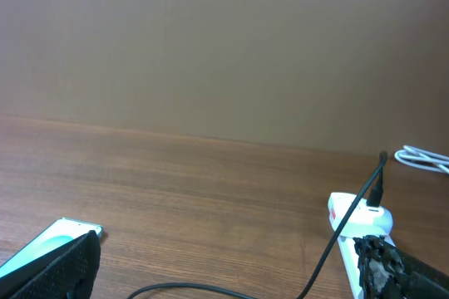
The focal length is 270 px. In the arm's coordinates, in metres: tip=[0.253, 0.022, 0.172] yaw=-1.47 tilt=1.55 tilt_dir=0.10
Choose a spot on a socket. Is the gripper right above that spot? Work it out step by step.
Socket: at (357, 223)
Spot straight below the gripper: below the image
Gap right in the image ≈ 0.168 m
Gap up in the image ≈ 0.188 m
Image right, in the arm's axes = (cos(yaw), sin(yaw)) = (cos(-1.47), sin(-1.47)) = (0.101, -0.995)
Image up, in the arm's axes = (-sin(yaw), cos(yaw)) = (0.995, 0.101)
Move = gap right * image right + gap up * image up = 0.168 * (0.101, -0.995) + 0.188 * (0.995, 0.101) = (0.204, -0.148) m
Goal = tip + move = (0.253, 0.022) + (0.204, -0.148) = (0.457, -0.126) m
Length of the move = sqrt(0.204^2 + (-0.148)^2) = 0.252 m
Lined up (within 0.02 m)? 0.252 >= 0.02, so no
